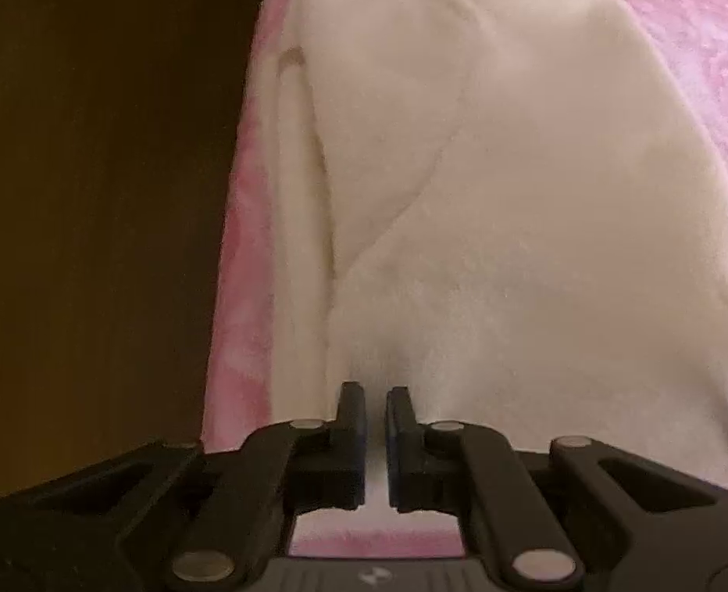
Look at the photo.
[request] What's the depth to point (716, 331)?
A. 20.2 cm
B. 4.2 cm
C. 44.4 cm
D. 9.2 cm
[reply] A.
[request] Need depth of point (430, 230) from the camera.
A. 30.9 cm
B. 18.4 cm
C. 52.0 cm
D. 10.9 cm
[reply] B.
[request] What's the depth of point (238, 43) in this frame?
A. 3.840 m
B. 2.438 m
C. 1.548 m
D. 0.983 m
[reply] D.
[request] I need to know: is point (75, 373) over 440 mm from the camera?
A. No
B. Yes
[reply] B.
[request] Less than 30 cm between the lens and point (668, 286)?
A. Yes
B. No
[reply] A.
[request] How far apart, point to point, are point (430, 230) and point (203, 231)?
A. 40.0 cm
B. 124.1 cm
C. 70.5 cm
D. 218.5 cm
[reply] C.
